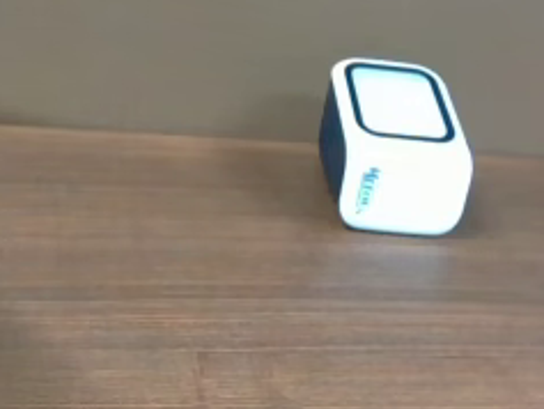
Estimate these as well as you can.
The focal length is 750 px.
depth from camera for the point at 354,391
Answer in centimetres.
=> Around 39.0 cm.
closest to cam between the point at 434,129 and the point at 58,348?
=> The point at 58,348.
What's the spatial distance between the point at 434,129 and the point at 19,235 (centimetres)?
=> Around 29.7 cm.
